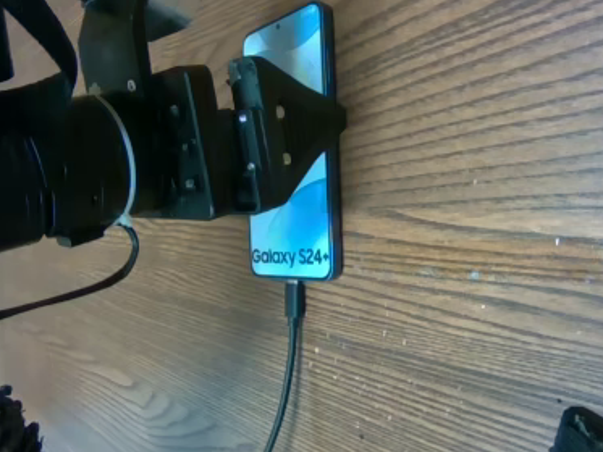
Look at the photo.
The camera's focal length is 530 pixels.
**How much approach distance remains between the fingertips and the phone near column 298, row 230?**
8.1 inches

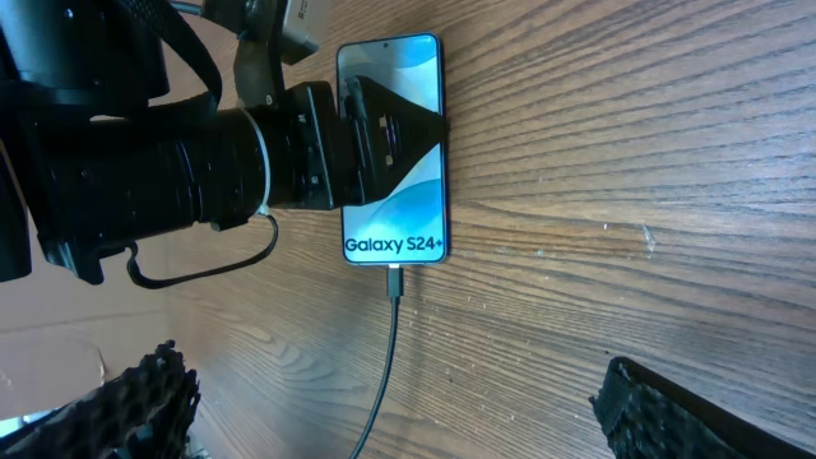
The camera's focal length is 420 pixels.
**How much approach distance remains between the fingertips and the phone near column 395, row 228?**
7.4 inches

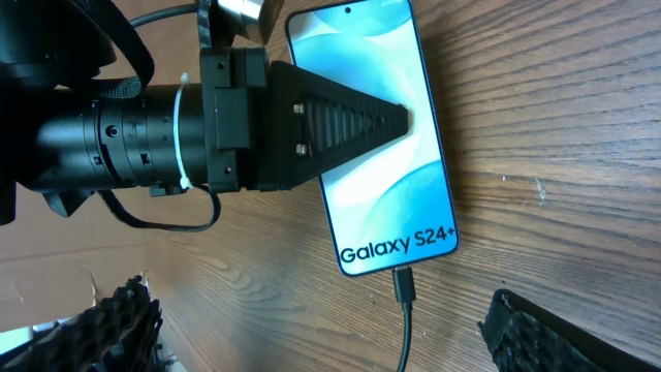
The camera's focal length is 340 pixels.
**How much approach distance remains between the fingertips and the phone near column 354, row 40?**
5.3 inches

